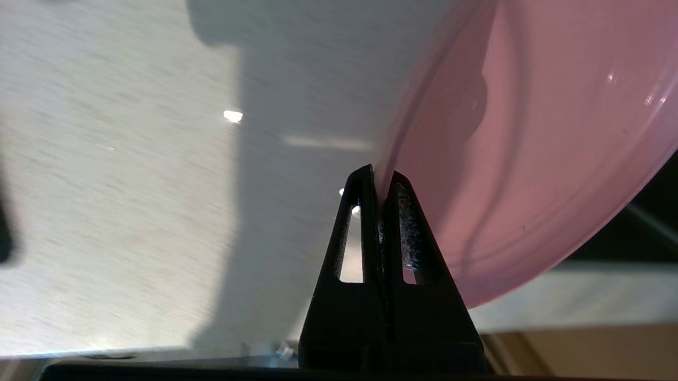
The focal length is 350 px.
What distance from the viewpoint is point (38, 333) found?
237mm

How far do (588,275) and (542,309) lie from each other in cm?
7.0

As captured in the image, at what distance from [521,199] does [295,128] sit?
0.14m

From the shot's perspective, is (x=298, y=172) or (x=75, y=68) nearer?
(x=75, y=68)

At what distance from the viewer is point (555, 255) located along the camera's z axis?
0.673 ft

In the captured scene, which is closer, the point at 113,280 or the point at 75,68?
the point at 75,68

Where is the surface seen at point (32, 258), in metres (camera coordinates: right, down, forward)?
(-0.186, 0.039, 0.208)

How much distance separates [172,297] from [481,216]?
0.22m

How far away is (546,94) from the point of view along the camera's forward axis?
16.7 cm

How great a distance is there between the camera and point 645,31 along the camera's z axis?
16.0 centimetres

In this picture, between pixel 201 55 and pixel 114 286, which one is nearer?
pixel 201 55

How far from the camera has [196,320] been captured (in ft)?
0.90

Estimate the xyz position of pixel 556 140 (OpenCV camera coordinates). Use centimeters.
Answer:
(11.8, -3.0, 18.4)

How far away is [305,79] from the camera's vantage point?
198 millimetres

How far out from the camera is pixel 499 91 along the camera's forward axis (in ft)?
0.51

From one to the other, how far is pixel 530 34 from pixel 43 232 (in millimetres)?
278

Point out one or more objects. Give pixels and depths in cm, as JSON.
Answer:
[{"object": "pink plate", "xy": [529, 159], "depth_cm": 18.4}]

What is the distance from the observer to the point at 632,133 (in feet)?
0.62
